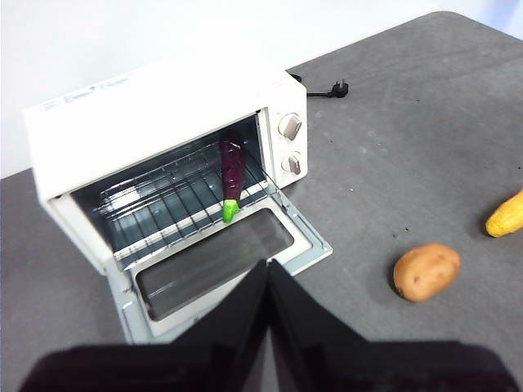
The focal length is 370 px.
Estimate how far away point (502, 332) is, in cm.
47.0
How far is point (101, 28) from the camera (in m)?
0.669
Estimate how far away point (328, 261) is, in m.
0.559
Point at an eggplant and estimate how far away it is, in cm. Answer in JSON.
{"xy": [231, 174], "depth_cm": 53.9}
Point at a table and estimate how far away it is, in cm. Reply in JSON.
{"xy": [392, 163], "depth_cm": 67.8}
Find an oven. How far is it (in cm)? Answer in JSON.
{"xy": [163, 114], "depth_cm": 49.4}
